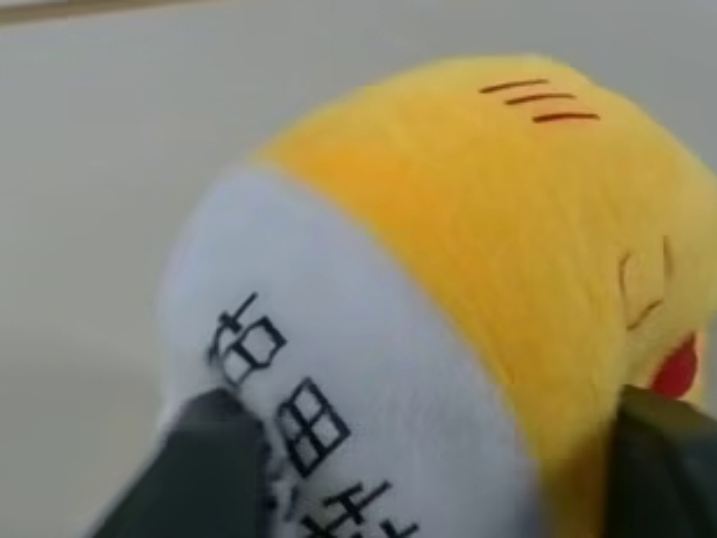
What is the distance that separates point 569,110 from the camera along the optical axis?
110 mm

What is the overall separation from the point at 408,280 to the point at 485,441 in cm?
1.7

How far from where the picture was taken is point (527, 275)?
89 mm

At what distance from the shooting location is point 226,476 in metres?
0.076

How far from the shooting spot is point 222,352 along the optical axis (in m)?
0.096

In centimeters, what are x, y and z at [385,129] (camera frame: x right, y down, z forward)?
(0.3, -1.5, 10.2)

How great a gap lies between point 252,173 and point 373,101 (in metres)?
0.018

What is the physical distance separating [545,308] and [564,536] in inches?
0.88

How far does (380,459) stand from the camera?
0.085 meters

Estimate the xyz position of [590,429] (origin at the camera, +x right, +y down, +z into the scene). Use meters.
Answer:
(0.023, 0.016, 0.088)

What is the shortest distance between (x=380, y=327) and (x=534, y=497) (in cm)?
2.2

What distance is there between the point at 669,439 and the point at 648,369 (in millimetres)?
31

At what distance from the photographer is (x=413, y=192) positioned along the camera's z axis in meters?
0.093

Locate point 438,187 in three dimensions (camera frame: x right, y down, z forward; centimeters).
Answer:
(0.8, -0.8, 9.3)

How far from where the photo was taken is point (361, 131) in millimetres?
102

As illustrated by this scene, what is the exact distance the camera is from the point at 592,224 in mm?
98

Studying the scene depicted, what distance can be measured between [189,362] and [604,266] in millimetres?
46

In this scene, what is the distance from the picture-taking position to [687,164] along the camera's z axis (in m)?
0.117
